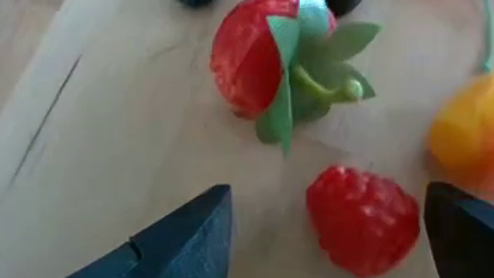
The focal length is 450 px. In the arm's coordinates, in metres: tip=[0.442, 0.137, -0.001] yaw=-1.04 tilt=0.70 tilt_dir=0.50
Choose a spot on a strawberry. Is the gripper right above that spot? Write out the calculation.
Strawberry: at (274, 51)
Spot straight below the gripper: (340, 207)
Error right in the image ≈ -0.017 m
Error up in the image ≈ 0.028 m
Image right, in the arm's axes = (cos(yaw), sin(yaw)) = (cos(-1.04), sin(-1.04)) = (0.506, -0.862)
Image up, in the arm's axes = (-sin(yaw), cos(yaw)) = (0.862, 0.506)
Move = error right × image right + error up × image up = -0.017 × (0.506, -0.862) + 0.028 × (0.862, 0.506) = (0.016, 0.029) m
Goal = tip + move = (0.442, 0.137) + (0.016, 0.029) = (0.458, 0.166) m
Length of the move = √(0.016² + 0.029²) = 0.033 m
Lined up (within 0.02 m)? 0.033 ≥ 0.02, so no
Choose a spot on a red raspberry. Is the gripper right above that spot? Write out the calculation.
Red raspberry: at (364, 221)
Spot straight below the gripper: (340, 207)
Error right in the image ≈ 0.004 m
Error up in the image ≈ -0.005 m
Image right, in the arm's axes = (cos(yaw), sin(yaw)) = (cos(-1.04), sin(-1.04)) = (0.506, -0.862)
Image up, in the arm's axes = (-sin(yaw), cos(yaw)) = (0.862, 0.506)
Move = error right × image right + error up × image up = 0.004 × (0.506, -0.862) + (-0.005) × (0.862, 0.506) = (-0.002, -0.006) m
Goal = tip + move = (0.442, 0.137) + (-0.002, -0.006) = (0.440, 0.131) m
Length of the move = √((-0.002)² + (-0.006)²) = 0.006 m
Lined up (within 0.02 m)? 0.006 < 0.02, so yes
